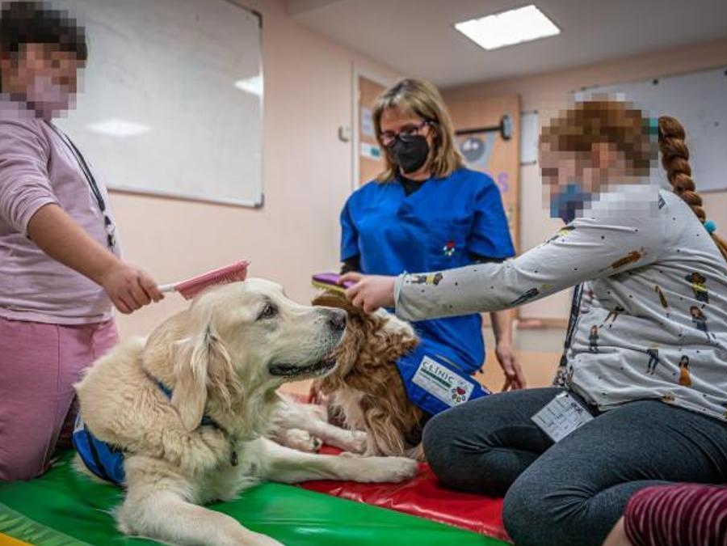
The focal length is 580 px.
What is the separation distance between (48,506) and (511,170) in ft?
20.0

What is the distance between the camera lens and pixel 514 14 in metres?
4.88

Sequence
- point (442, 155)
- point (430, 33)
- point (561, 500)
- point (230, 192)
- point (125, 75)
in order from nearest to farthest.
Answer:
point (561, 500) → point (442, 155) → point (125, 75) → point (230, 192) → point (430, 33)

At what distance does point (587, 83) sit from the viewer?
618 cm

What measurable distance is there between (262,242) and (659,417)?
3.65 meters

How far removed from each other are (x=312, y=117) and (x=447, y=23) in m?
1.42

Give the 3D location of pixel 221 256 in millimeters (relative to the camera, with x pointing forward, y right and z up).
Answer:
(4086, -1018, 122)

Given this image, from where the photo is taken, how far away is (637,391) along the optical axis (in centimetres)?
118

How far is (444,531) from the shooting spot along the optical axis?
1.17 meters

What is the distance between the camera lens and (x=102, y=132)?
3280 mm

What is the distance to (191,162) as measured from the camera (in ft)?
12.6

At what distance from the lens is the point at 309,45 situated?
5.03 m

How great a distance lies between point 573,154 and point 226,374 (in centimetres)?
88

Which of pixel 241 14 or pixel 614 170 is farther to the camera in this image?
pixel 241 14

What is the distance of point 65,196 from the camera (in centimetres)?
143

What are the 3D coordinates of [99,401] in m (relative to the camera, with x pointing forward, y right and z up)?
(1.25, -0.58, -0.28)

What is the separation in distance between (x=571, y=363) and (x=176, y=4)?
139 inches

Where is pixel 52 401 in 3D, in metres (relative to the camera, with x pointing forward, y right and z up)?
(1.41, -0.78, -0.32)

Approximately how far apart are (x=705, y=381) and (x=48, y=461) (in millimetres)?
1549

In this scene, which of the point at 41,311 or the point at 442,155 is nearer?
the point at 41,311

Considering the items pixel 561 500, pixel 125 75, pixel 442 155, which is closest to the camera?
pixel 561 500

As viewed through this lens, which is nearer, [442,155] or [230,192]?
[442,155]

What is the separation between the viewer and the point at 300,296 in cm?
492
